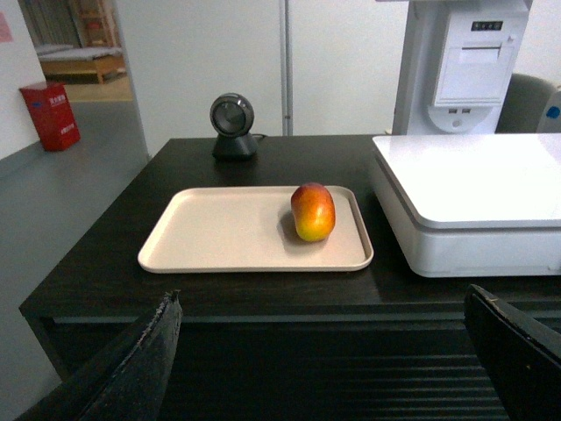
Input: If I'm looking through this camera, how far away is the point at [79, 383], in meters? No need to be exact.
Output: Approximately 0.07 meters
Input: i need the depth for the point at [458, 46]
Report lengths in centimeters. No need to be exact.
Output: Approximately 57 centimeters
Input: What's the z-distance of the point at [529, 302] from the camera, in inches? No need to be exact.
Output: Approximately 15 inches
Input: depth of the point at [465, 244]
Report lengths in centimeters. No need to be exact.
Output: Approximately 38 centimeters
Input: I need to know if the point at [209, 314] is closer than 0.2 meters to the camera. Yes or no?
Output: No
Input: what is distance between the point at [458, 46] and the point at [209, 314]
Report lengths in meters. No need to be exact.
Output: Approximately 0.56 meters
